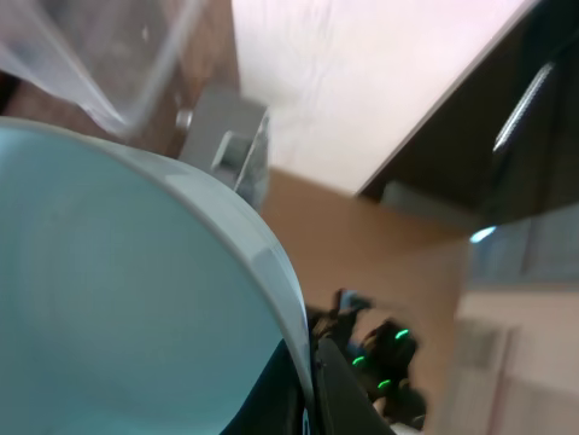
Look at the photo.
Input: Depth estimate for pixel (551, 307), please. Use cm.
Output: Around 172.7 cm.
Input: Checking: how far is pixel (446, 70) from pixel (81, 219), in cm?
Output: roughly 57.7 cm
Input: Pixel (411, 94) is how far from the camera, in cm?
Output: It's about 65.6 cm away.
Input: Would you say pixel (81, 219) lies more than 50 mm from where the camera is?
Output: Yes
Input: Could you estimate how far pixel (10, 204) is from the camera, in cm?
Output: Close to 11.4 cm.
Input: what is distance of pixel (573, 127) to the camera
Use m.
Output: It's 1.684 m away.
